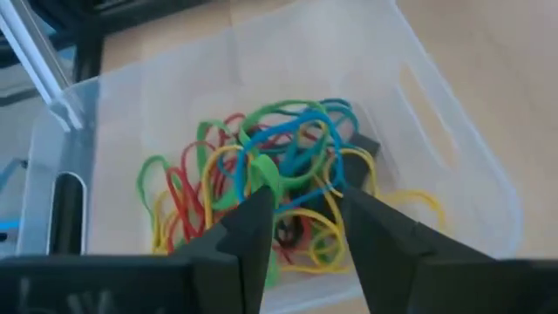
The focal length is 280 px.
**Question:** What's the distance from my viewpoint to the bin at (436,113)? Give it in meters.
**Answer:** 0.191 metres

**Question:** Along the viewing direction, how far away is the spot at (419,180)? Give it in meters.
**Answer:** 0.177 metres

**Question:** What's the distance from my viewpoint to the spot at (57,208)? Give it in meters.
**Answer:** 0.223 metres

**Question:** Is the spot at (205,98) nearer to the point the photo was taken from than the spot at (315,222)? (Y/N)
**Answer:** N

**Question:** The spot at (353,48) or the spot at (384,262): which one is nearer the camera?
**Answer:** the spot at (384,262)

